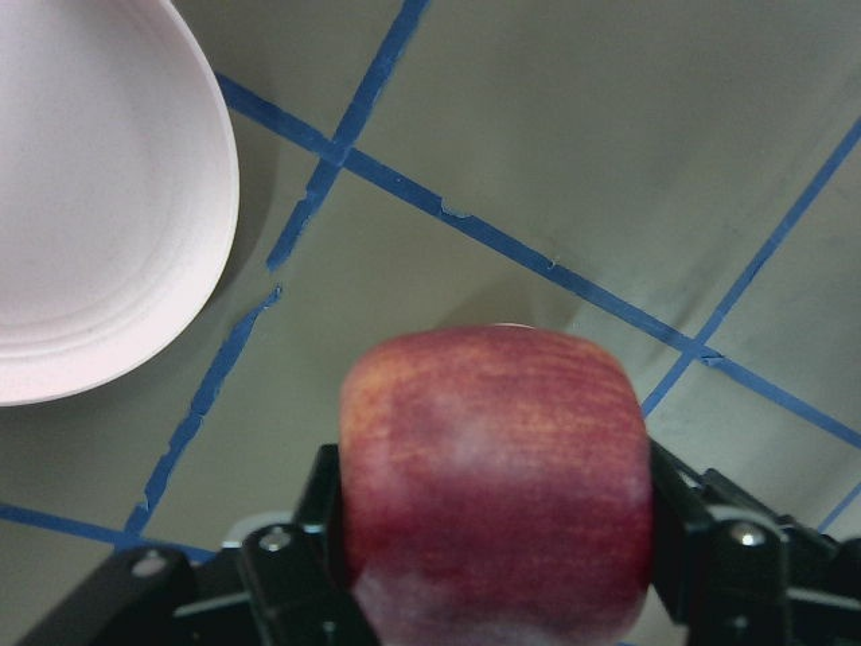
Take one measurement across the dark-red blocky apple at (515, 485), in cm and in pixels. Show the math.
True size ≈ 6.3 cm
Endpoints: (343, 485), (650, 485)
Apparent size = 650 - 343 = 307 px
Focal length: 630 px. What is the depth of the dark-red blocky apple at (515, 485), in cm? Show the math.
Depth = focal length * true size / apparent size = 630 * 6.3 / 307 = 12.9 cm
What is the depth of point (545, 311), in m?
0.341
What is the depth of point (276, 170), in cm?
27.5
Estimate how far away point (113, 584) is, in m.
0.095
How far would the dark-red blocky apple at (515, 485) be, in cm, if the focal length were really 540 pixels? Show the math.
Depth = focal length * true size / apparent size = 540 * 6.3 / 307 = 11.1 cm
